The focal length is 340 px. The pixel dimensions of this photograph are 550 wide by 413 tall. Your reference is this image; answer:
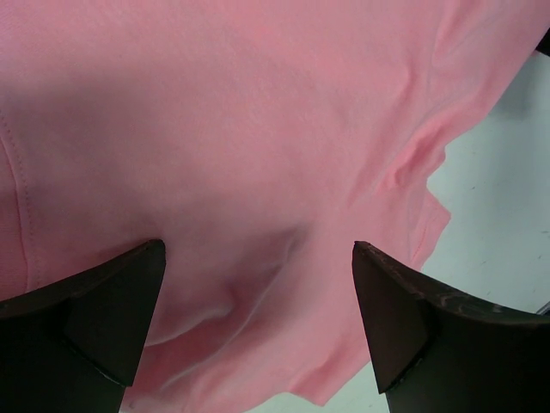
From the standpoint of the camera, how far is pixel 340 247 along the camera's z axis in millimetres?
204

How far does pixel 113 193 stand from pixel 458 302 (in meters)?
0.122

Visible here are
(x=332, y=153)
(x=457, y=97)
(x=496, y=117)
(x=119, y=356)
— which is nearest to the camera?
(x=119, y=356)

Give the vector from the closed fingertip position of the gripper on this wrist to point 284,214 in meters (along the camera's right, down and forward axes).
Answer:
(0.013, -0.014, 0.019)

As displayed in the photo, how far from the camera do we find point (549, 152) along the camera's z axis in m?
0.318

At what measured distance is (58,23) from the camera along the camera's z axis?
108 millimetres

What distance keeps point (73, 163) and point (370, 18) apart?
148 mm

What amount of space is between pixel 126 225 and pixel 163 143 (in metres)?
0.037

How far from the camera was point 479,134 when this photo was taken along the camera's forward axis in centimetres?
24.9

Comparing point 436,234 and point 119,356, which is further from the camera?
point 436,234

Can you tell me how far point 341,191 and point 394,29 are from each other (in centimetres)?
8.6

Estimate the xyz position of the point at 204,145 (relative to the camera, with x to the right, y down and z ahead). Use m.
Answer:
(-0.027, -0.027, 0.143)

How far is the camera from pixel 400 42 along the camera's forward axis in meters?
0.173

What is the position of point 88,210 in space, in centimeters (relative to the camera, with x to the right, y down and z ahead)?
(-7.0, 0.0, 13.0)

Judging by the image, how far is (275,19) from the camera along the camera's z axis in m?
0.141

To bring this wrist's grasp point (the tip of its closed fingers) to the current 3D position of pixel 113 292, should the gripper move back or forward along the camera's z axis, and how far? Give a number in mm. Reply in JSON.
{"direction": "back", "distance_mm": 47}

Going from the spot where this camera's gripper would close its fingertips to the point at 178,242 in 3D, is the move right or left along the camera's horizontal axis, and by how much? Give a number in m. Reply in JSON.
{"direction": "left", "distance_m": 0.035}

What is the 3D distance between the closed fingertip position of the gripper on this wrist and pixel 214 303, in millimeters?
41

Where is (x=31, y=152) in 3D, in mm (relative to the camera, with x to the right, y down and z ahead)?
(-82, -20, 115)

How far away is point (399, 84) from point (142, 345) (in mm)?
175

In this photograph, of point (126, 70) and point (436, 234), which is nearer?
point (126, 70)

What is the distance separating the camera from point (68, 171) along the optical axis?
12.2 centimetres

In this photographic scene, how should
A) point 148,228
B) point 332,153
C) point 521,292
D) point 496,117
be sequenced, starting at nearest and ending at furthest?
point 148,228
point 332,153
point 496,117
point 521,292

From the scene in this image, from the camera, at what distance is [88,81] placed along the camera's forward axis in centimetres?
11.7

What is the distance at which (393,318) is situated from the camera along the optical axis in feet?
0.327

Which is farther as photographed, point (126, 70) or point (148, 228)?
point (148, 228)

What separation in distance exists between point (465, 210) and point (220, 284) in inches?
8.55
